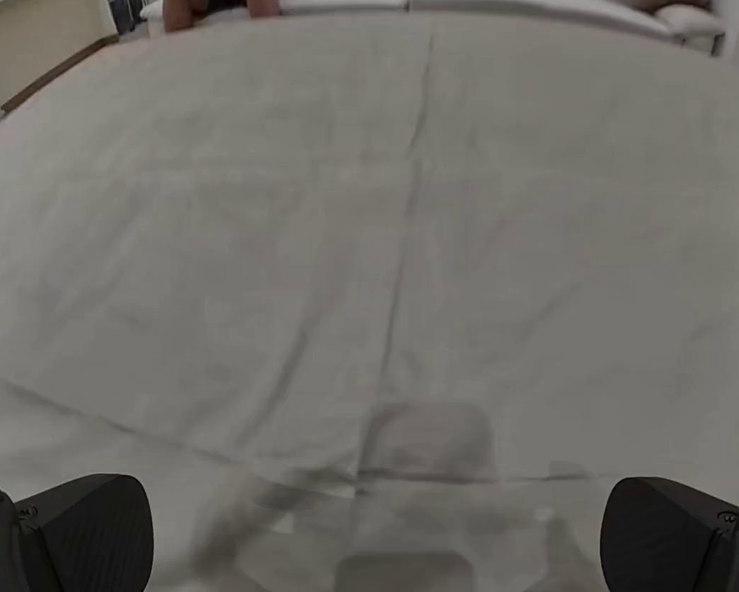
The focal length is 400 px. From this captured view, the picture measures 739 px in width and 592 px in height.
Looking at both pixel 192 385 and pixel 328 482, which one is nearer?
pixel 328 482

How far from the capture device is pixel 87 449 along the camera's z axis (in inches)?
5.98

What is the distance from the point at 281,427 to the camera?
158 millimetres

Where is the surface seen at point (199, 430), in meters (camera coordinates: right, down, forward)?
(-0.073, 0.058, 0.158)

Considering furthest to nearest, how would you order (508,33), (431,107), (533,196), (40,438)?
1. (508,33)
2. (431,107)
3. (533,196)
4. (40,438)

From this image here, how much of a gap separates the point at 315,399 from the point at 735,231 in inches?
11.75

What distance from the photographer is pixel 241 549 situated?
0.415 feet

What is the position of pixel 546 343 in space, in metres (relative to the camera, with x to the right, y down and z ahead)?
(0.080, 0.022, 0.171)

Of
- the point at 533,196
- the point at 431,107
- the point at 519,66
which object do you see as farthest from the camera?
the point at 519,66

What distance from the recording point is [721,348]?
15.5cm

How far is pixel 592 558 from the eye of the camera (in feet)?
0.367

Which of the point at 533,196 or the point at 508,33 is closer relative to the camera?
the point at 533,196

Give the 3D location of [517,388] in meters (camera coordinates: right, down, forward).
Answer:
(0.062, 0.039, 0.159)

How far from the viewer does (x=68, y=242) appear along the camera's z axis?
0.250 metres

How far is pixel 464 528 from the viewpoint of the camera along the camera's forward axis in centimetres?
12.7

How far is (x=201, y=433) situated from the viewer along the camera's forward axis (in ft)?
0.515

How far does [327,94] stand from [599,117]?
258 millimetres

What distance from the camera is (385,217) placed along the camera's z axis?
23.2 cm

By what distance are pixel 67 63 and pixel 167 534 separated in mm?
4407

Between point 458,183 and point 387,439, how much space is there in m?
0.169

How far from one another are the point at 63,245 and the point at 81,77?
657mm

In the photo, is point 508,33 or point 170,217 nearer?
point 170,217

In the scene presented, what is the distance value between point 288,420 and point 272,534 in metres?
0.047
